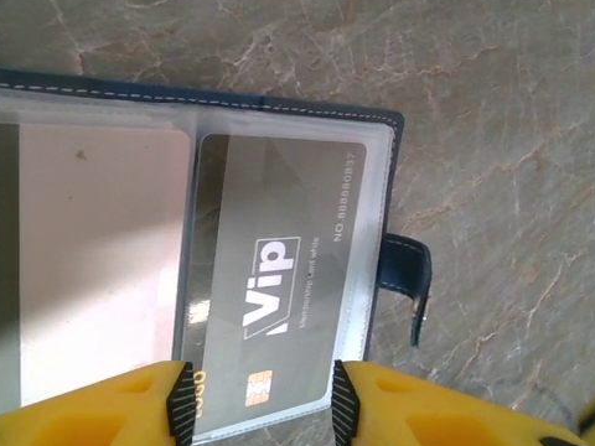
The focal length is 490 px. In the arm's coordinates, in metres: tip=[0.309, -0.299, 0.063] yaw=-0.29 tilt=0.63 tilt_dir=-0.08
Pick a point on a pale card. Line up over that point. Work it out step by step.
Pale card: at (77, 264)
Spot straight below the gripper: (175, 301)
Error right in the picture ≈ -0.022 m
Error up in the picture ≈ 0.017 m
Picture right, in the arm's axes = (cos(yaw), sin(yaw)) = (cos(-0.29), sin(-0.29)) = (0.958, -0.286)
Picture up, in the arm's axes = (-sin(yaw), cos(yaw)) = (0.286, 0.958)
Move = error right × picture right + error up × picture up = -0.022 × (0.958, -0.286) + 0.017 × (0.286, 0.958) = (-0.016, 0.023) m
Target = tip + move = (0.309, -0.299) + (-0.016, 0.023) = (0.293, -0.276) m
Length of the move = √((-0.016)² + 0.023²) = 0.028 m
Lined up before the move (within 0.02 m)? 0.028 ≥ 0.02, so no
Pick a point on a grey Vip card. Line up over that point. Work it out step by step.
Grey Vip card: at (275, 276)
Spot straight below the gripper: (175, 301)
Error right in the picture ≈ 0.031 m
Error up in the picture ≈ -0.001 m
Picture right, in the arm's axes = (cos(yaw), sin(yaw)) = (cos(-0.29), sin(-0.29)) = (0.958, -0.286)
Picture up, in the arm's axes = (-sin(yaw), cos(yaw)) = (0.286, 0.958)
Move = error right × picture right + error up × picture up = 0.031 × (0.958, -0.286) + (-0.001) × (0.286, 0.958) = (0.029, -0.010) m
Target = tip + move = (0.309, -0.299) + (0.029, -0.010) = (0.338, -0.309) m
Length of the move = √(0.029² + (-0.010)²) = 0.031 m
Lined up before the move (within 0.02 m)? 0.031 ≥ 0.02, so no
